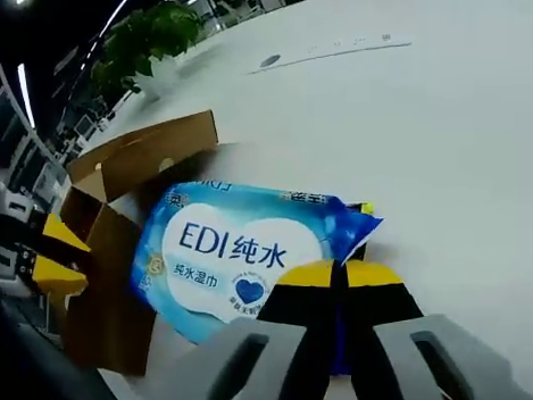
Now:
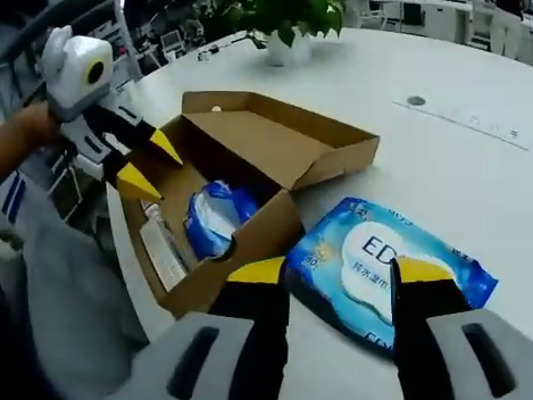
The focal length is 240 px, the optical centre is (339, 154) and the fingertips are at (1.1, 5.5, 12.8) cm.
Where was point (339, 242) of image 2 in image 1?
[160, 246]
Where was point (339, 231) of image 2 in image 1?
[160, 233]
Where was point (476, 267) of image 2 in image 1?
[340, 206]
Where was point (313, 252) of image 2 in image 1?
[146, 270]
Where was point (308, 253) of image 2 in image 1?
[143, 273]
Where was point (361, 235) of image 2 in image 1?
[177, 228]
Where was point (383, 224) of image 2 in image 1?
[198, 202]
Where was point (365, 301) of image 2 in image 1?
[199, 311]
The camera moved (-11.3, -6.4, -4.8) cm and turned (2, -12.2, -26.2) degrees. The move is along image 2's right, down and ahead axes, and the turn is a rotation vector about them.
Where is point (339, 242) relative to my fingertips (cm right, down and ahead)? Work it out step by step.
Match in image 1: (160, 246)
Lens distortion: too large to triangulate
Estimated depth ~ 20.2 cm
Right of the camera ~ 0.0 cm
Down from the camera ~ 7.7 cm
Offset = (right, down, depth) - fingertips = (0.0, 7.7, 20.2) - (1.1, 5.5, 12.8) = (-1.1, 2.2, 7.4) cm
If I closed now, would that point be between the fingertips? no
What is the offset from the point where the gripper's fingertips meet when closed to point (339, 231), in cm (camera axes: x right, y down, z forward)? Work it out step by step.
Match in image 1: (160, 233)
Lens distortion: too large to triangulate
Estimated depth ~ 21.2 cm
Right of the camera ~ 0.0 cm
Down from the camera ~ 7.0 cm
Offset = (right, down, depth) - fingertips = (0.0, 7.0, 21.2) - (1.1, 5.5, 12.8) = (-1.1, 1.5, 8.4) cm
If I closed now, would that point be between the fingertips? no
